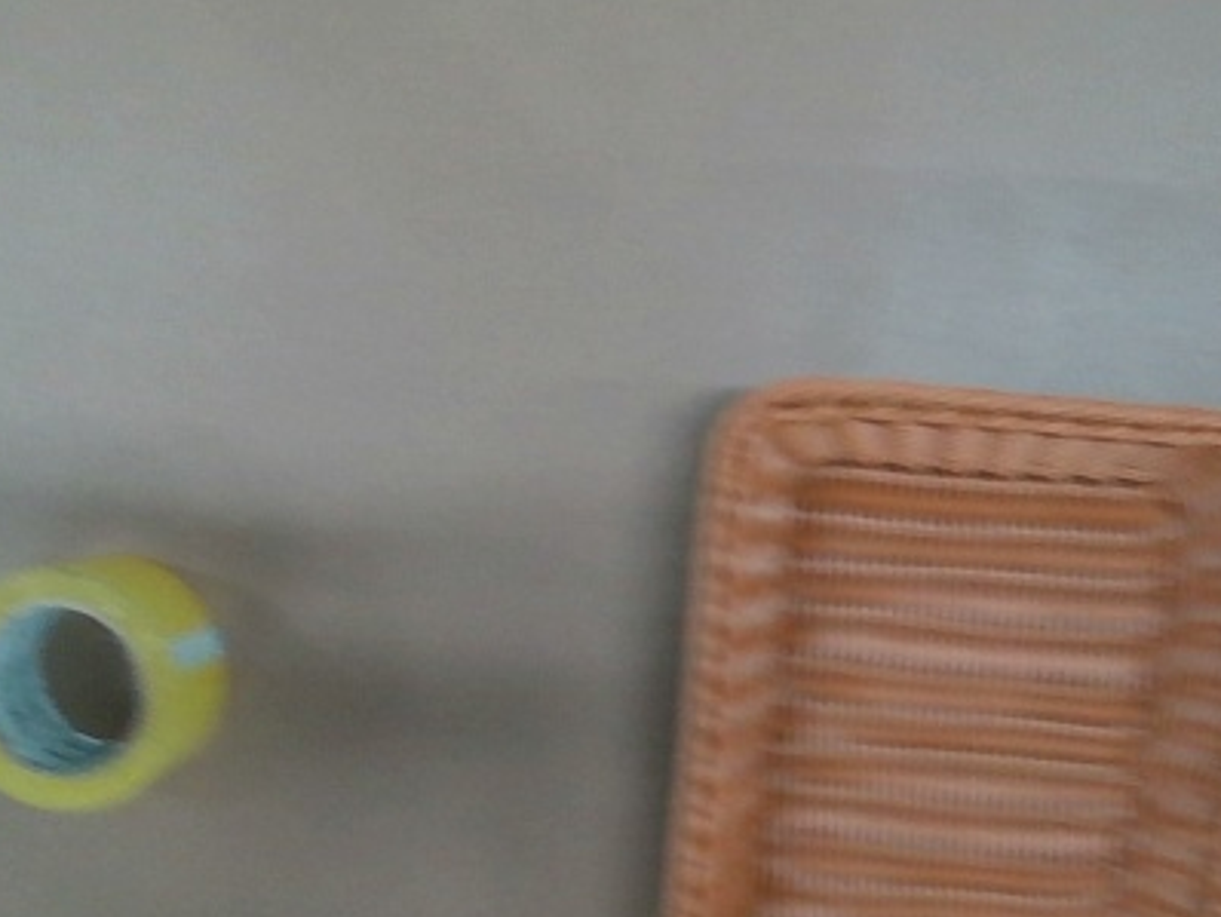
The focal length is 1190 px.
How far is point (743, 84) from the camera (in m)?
0.507
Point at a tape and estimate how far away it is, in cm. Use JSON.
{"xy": [32, 740], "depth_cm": 53.3}
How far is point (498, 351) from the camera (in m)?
0.530
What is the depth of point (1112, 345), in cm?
52.1
